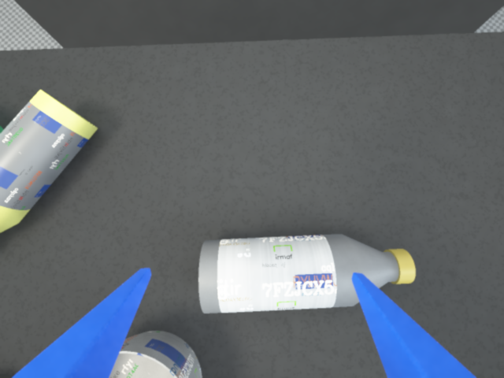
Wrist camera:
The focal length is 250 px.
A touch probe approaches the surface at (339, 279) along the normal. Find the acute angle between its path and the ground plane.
~85°
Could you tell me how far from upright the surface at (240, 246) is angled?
~35°
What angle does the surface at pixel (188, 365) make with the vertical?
~8°
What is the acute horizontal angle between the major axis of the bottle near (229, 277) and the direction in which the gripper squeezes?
~4°
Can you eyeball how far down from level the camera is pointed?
~80°
